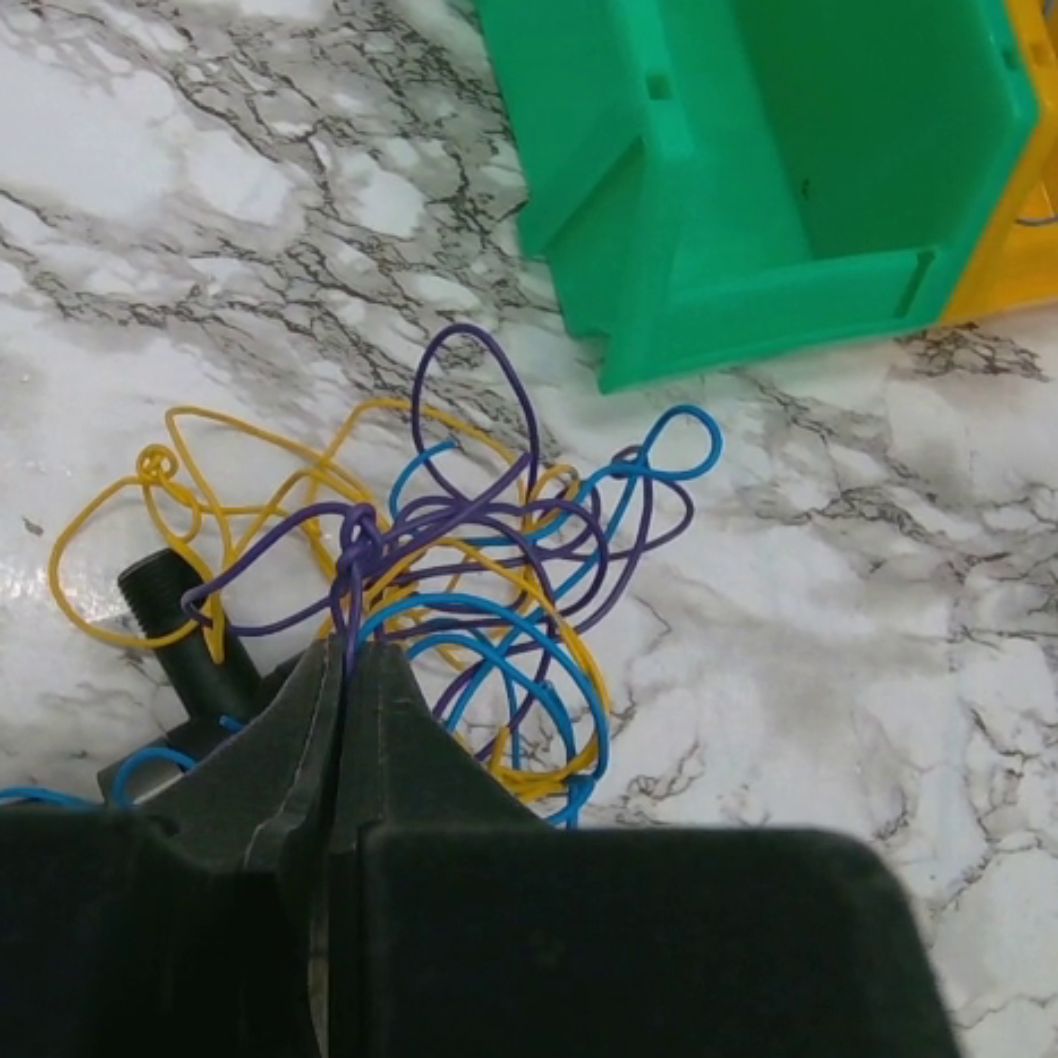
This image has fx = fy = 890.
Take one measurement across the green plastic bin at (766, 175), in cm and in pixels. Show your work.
True size ≈ 13.5 cm
Opposite edges: (528, 198), (1036, 101)
Size in pixels = √((1036 - 528)² + (198 - 101)²) = 517 px
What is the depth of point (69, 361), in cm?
23.5
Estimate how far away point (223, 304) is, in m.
0.249
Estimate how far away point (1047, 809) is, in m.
0.298
